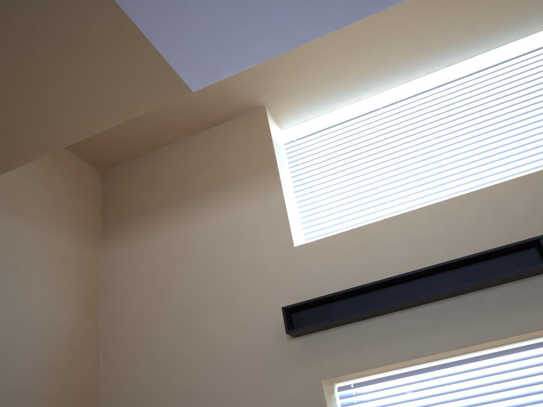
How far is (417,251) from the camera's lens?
3734 millimetres

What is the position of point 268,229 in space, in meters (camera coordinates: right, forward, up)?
(-0.03, 4.32, -0.12)

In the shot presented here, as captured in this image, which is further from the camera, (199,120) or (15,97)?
(199,120)

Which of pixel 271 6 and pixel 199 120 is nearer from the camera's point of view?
pixel 271 6

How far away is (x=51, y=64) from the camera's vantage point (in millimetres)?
2597

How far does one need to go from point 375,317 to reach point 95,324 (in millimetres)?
2682

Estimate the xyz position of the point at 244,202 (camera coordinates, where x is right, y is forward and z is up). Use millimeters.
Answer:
(-263, 4534, 127)

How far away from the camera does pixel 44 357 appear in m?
3.87

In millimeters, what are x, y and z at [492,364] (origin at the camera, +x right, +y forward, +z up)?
(1672, 3551, -1122)

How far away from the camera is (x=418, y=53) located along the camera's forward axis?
15.0 ft

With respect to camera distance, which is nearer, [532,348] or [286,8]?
[286,8]

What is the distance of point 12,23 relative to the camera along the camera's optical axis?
233 centimetres

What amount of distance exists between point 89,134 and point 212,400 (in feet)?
7.62

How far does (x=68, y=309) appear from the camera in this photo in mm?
4286

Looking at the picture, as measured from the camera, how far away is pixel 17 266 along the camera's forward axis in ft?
12.8

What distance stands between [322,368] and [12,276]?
2603 millimetres

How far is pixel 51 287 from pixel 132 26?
2.66 meters

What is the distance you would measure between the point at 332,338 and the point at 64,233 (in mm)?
2741

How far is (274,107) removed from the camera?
4.93 metres

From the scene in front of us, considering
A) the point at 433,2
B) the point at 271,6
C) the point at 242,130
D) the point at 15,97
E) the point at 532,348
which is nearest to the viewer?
the point at 271,6

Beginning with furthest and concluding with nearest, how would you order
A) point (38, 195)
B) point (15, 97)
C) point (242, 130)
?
point (242, 130) > point (38, 195) > point (15, 97)

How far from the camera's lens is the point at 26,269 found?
3.98 m

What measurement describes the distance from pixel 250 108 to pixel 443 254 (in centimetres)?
243
